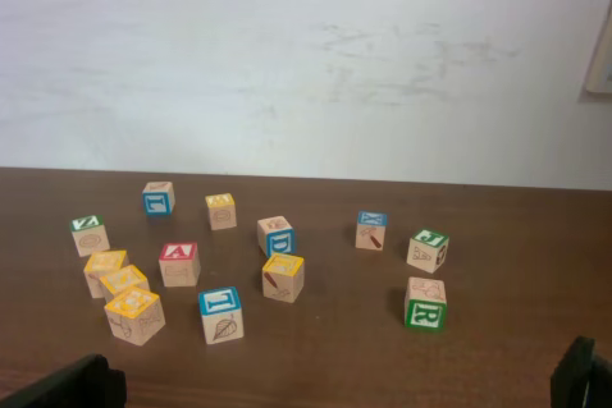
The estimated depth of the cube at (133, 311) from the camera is 32 cm.
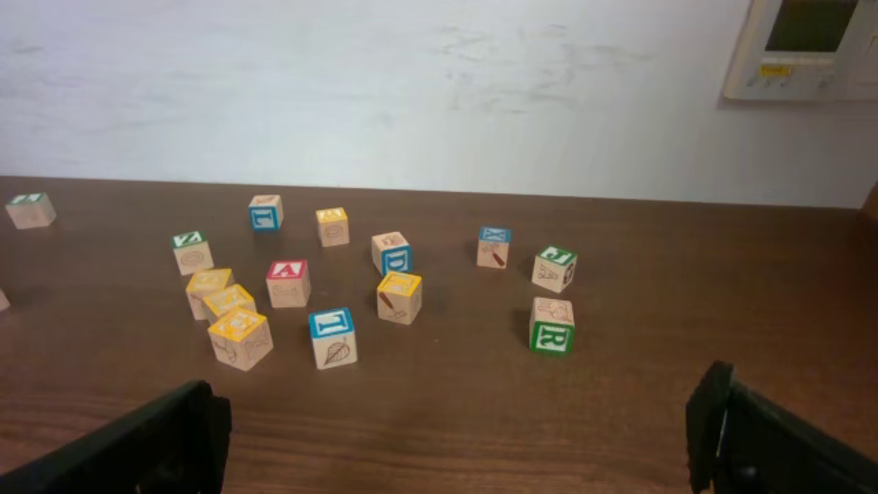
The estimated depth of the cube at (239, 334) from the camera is 32 cm.
